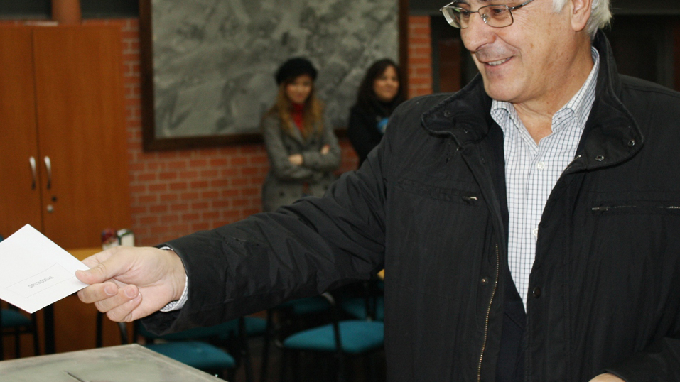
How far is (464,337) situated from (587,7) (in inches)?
27.4

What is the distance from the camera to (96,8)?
554cm

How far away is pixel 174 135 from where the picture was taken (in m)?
5.72

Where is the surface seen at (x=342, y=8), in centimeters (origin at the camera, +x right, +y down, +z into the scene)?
(2, -131, 604)

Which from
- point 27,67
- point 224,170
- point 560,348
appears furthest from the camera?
point 224,170

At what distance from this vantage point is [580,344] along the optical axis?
1.54 meters

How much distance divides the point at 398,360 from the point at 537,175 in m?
0.46

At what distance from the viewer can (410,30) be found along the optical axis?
6.34 meters

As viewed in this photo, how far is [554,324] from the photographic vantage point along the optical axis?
5.05 ft

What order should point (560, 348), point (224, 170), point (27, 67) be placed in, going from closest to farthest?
point (560, 348) < point (27, 67) < point (224, 170)

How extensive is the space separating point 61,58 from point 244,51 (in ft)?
4.17

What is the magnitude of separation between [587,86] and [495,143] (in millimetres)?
222

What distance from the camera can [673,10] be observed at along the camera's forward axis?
7.12 meters

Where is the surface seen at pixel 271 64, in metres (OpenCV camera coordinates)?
(-0.48, -0.89, 5.89)

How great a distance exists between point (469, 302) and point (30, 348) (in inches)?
166

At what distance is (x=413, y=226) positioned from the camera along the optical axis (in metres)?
1.68

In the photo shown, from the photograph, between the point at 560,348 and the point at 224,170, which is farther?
the point at 224,170

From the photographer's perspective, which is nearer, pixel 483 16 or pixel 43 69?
pixel 483 16

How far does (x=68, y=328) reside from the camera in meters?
5.03

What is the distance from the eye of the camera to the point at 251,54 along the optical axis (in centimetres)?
583

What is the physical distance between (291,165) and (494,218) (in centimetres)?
386

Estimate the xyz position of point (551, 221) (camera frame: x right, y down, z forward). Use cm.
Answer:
(39, 6, 156)

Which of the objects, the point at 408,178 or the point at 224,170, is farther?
the point at 224,170
